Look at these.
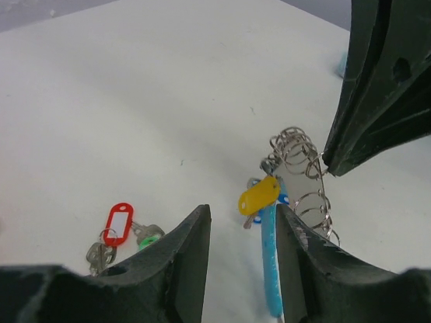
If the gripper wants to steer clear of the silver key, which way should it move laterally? right
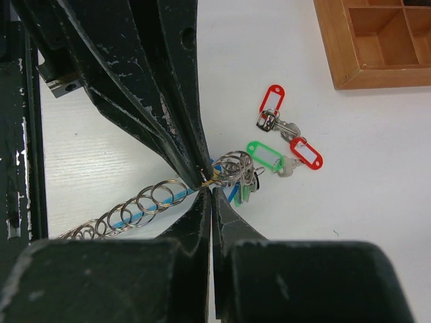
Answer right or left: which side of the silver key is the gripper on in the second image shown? left
